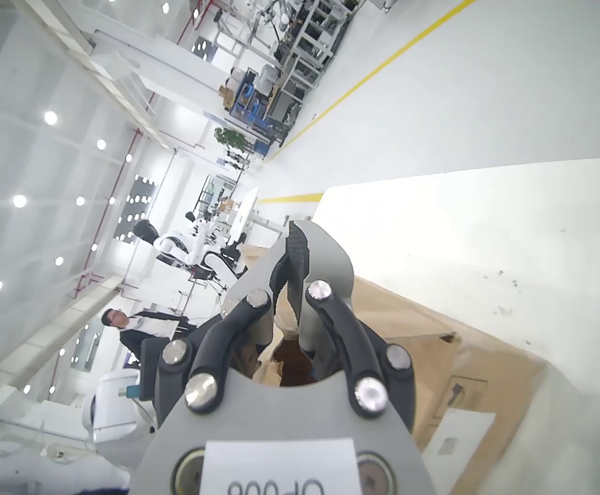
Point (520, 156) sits 0.80 m from the camera.
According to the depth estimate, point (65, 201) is 5.03 m from the camera.
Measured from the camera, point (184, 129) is 7.16 m away.
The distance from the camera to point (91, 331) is 6.04 m.
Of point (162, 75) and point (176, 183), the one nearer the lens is point (162, 75).
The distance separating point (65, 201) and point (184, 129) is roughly 3.86 m.
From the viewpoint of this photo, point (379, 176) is 1.58 m away.
